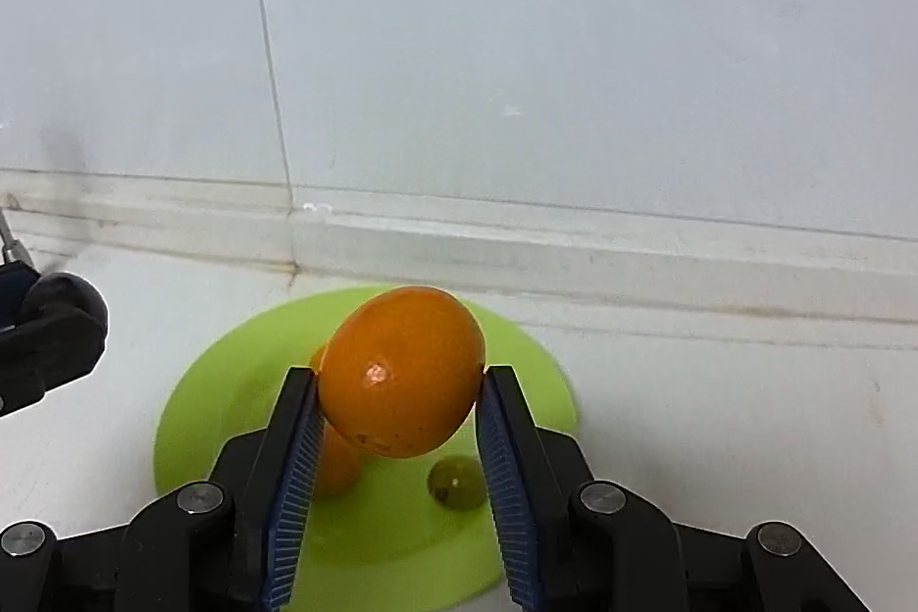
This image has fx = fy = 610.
Please state how far the orange at pixel (x=403, y=363) has to travel left/right, up/down and forward/back, in directions relative to the camera, to get to the lime green plate at pixel (x=387, y=553). In mm, please. Positive means right and down and forward. -6, +125, +140
Would a 70 mm gap between the fingers be too small for the orange at pixel (x=403, y=363)? no
